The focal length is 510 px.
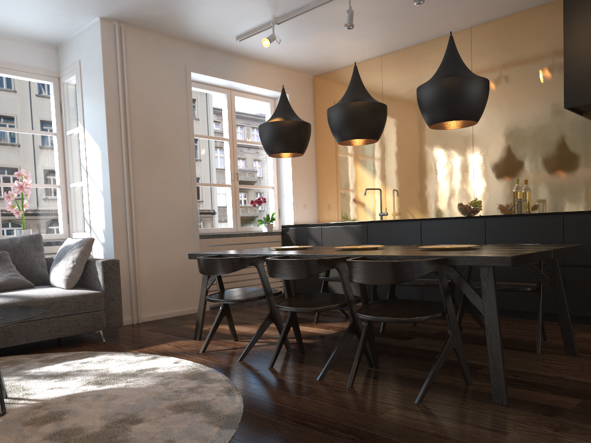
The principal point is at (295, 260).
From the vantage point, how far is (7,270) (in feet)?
13.4

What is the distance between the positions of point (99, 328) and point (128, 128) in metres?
1.91

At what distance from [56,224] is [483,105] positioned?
52987mm

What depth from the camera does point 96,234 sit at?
16.1ft

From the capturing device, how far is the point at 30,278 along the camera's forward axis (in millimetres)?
4353

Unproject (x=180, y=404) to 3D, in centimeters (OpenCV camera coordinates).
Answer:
(-56, 71, 250)

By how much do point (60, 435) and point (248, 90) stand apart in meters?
4.76

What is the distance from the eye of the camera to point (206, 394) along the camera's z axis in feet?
8.57

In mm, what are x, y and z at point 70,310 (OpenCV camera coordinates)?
(-1689, 382, 3834)

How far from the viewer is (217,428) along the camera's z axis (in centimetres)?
215

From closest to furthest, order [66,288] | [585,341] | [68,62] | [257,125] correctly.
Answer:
[585,341], [66,288], [68,62], [257,125]

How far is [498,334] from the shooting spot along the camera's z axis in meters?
2.36

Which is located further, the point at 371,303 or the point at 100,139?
the point at 100,139

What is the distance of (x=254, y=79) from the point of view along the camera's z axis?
5.89 m

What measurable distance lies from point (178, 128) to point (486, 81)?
324 cm

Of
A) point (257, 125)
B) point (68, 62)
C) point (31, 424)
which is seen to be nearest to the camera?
point (31, 424)

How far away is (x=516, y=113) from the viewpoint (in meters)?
4.87

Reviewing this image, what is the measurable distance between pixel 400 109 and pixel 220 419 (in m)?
4.49

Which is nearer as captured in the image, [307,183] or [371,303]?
[371,303]

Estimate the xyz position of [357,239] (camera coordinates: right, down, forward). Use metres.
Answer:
(0.66, -0.22, 5.41)

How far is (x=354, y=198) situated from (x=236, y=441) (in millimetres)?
4593

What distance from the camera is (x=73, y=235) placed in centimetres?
527

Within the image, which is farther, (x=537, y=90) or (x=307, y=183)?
(x=307, y=183)
